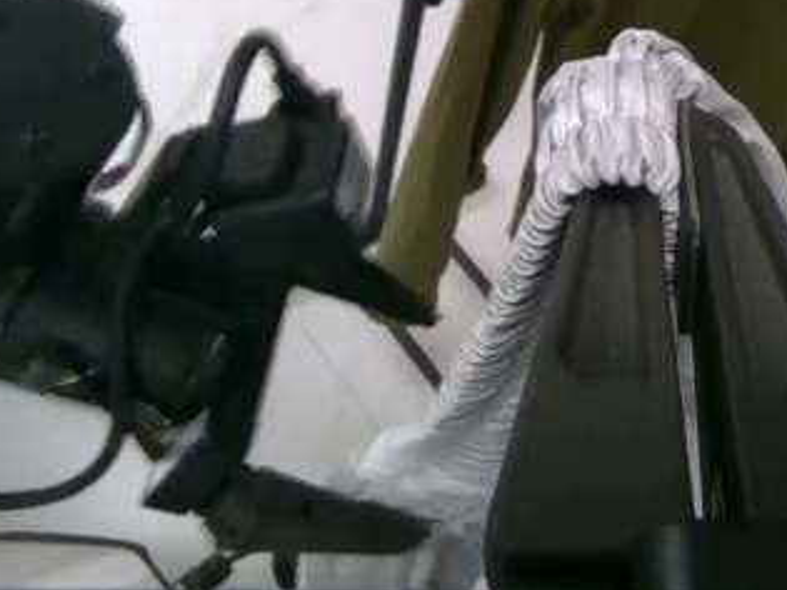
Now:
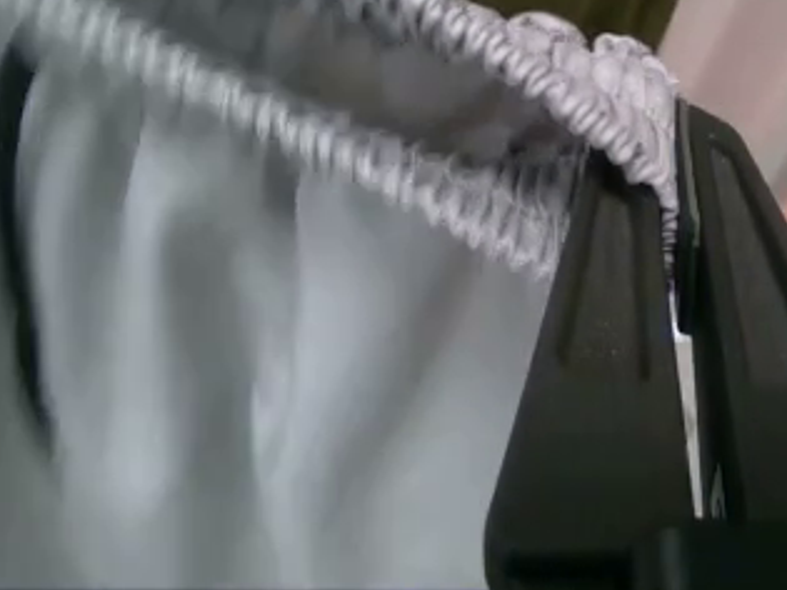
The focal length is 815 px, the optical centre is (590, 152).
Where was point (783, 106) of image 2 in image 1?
out of view
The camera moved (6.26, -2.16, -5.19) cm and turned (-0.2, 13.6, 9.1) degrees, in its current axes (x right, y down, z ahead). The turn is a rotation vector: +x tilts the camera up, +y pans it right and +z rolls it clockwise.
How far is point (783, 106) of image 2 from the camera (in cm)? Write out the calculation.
Same point in image 1: out of view, so can't triangulate
Depth ≈ 125.6 cm
